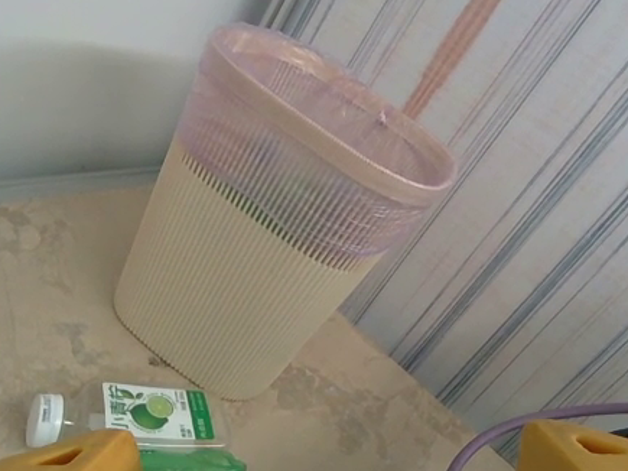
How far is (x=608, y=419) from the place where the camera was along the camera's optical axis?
2.468ft

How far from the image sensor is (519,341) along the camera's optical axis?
78.9 centimetres

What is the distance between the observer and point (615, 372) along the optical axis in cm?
73.6

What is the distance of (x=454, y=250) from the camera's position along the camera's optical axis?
0.812m

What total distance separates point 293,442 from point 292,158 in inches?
12.11

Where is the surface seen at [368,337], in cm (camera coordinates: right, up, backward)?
(8.0, -14.8, -82.0)

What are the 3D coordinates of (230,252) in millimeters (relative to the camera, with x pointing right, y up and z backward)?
(-73, -14, -492)

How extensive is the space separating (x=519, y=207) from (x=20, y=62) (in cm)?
65.2

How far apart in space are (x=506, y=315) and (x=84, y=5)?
2.232 feet

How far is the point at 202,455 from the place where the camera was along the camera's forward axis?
451 millimetres

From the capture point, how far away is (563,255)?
0.745 m

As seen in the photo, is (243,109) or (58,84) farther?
(58,84)

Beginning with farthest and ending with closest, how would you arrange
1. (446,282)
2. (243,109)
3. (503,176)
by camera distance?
(446,282)
(503,176)
(243,109)

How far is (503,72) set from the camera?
0.745m

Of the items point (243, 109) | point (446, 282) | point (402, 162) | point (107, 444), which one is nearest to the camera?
point (107, 444)

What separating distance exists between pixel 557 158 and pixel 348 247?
40.5 centimetres

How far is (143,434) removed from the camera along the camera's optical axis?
0.447 m

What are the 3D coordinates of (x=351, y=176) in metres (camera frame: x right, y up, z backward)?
(0.029, 0.044, -0.429)

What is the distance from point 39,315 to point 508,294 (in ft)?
1.937

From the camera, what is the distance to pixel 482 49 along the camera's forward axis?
2.467 ft

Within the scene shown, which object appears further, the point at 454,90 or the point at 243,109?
the point at 454,90

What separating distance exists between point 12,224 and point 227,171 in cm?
30.6

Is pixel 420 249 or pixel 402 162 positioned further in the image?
pixel 420 249
